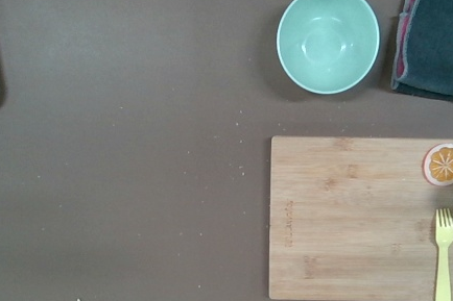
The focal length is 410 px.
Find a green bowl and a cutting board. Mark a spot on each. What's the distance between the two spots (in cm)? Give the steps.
Green bowl: pixel (328, 41), depth ≈ 50.5 cm
Cutting board: pixel (367, 217), depth ≈ 56.0 cm
Difference across the image ≈ 23.2 cm
Depth difference = 56.0 − 50.5 = 5.5 cm
Total distance = √(difference across the image² + depth difference²) = √(23.2² + 5.5²) = 23.8 cm
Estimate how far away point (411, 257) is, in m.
0.575
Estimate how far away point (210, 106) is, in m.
0.542
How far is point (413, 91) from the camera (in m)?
0.529
